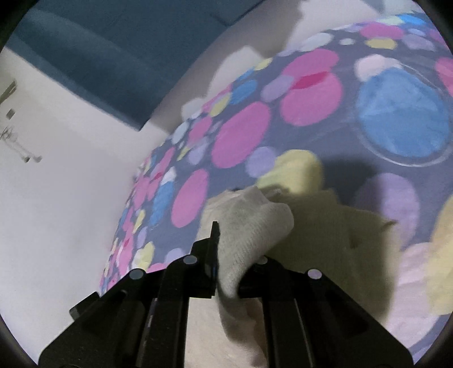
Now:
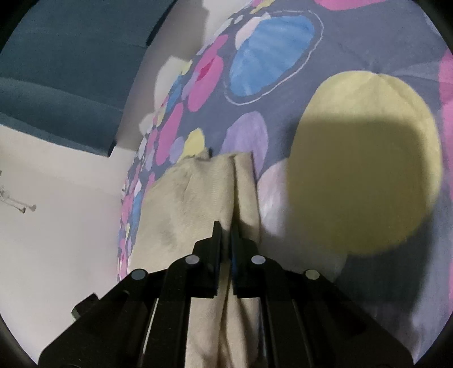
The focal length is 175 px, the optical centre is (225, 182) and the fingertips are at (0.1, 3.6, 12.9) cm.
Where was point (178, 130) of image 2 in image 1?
[263, 138]
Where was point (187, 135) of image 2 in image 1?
[283, 151]
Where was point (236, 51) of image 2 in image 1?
[361, 83]
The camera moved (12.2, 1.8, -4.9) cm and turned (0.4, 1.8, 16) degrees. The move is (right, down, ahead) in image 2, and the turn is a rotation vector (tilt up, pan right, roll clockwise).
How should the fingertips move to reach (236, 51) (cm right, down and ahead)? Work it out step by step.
Same point in image 1: (361, 83)
Lens distortion: too large to triangulate
Depth by eye ≈ 20.9 cm
Right of the camera ≈ 1.6 cm
Down from the camera ≈ -19.7 cm
From the fingertips = (right, down, depth) - fingertips = (1.6, -19.7, 20.9) - (0.1, 3.6, 12.9) = (1.5, -23.3, 8.0) cm
Would closing now pinch that exact spot? no
